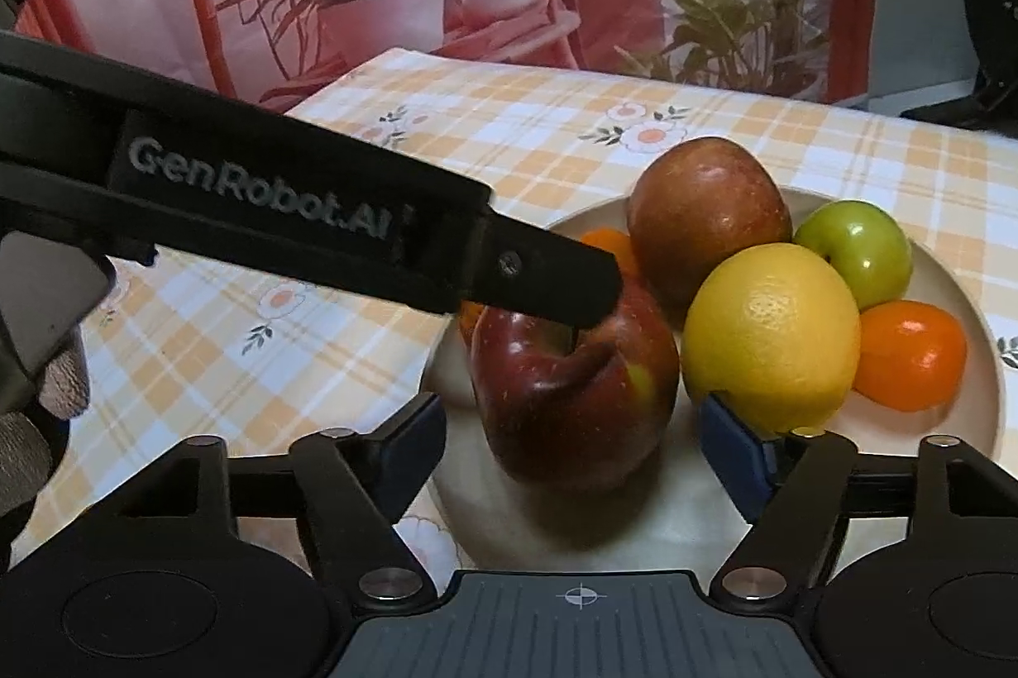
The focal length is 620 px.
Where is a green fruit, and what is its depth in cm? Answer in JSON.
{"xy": [852, 234], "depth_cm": 19.4}
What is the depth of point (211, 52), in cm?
54.9
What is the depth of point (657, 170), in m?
0.230
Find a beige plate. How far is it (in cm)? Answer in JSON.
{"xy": [673, 518], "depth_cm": 17.5}
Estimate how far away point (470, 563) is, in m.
0.178
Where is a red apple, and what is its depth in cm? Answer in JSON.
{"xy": [576, 409], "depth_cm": 13.9}
